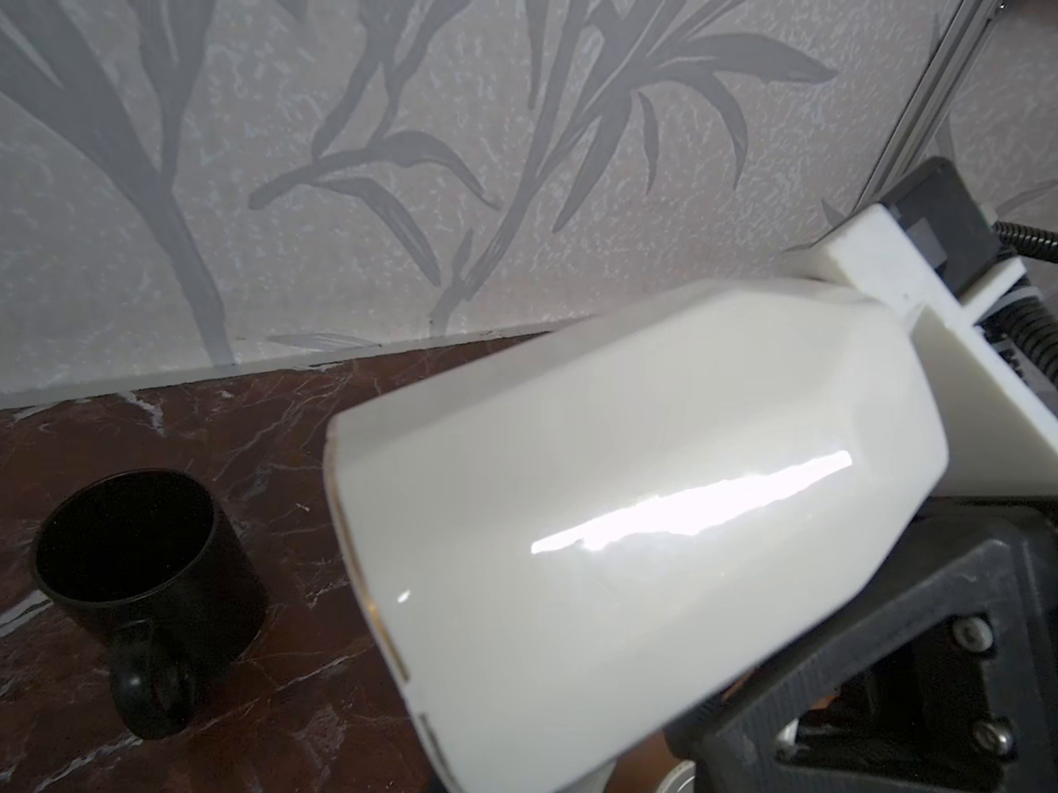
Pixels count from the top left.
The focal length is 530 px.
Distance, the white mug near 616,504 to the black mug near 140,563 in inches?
15.1 inches
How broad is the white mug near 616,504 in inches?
It's about 2.6 inches across.
